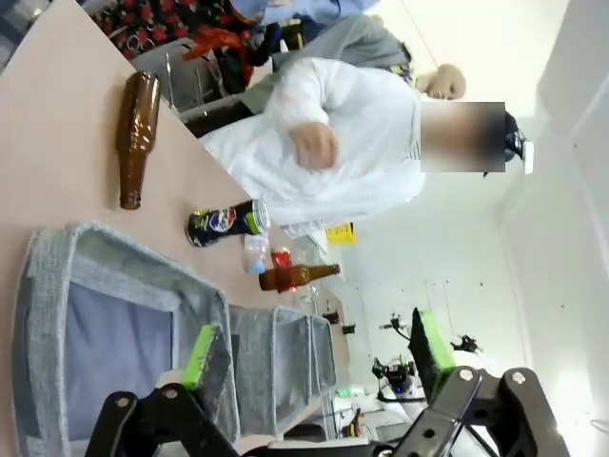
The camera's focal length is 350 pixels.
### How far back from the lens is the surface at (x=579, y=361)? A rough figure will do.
Approx. 82 inches

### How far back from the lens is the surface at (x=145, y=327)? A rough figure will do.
Approx. 15 inches

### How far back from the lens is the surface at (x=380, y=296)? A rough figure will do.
Approx. 134 inches

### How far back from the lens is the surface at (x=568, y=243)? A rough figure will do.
Approx. 90 inches

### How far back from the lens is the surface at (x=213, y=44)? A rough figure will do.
Approx. 68 inches

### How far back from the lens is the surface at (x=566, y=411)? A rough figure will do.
Approx. 85 inches

